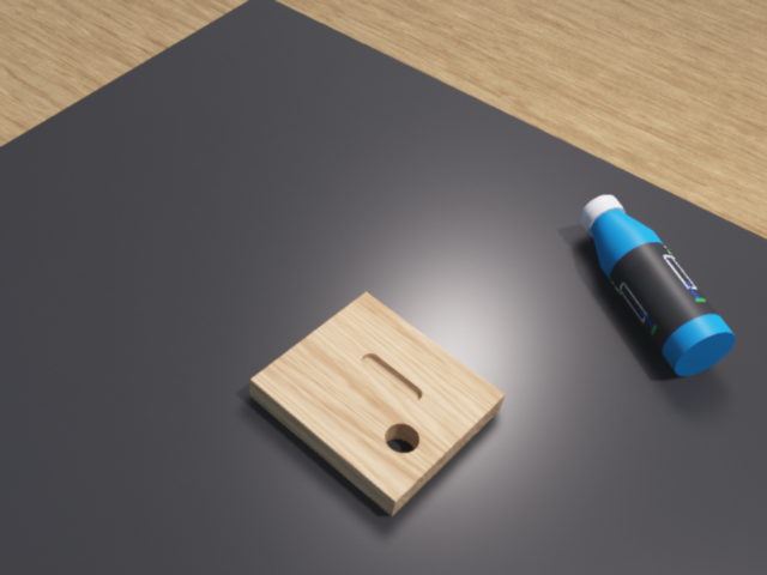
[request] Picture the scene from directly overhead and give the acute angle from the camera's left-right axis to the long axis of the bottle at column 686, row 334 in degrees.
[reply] 69
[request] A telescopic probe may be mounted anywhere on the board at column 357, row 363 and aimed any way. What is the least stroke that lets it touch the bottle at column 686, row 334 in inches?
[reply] 5
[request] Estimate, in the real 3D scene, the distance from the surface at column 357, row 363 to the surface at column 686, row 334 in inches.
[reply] 8
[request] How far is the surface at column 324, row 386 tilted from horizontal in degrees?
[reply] 0
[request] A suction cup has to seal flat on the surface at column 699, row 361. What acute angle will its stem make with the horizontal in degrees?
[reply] 0
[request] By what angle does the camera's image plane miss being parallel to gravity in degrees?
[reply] 47
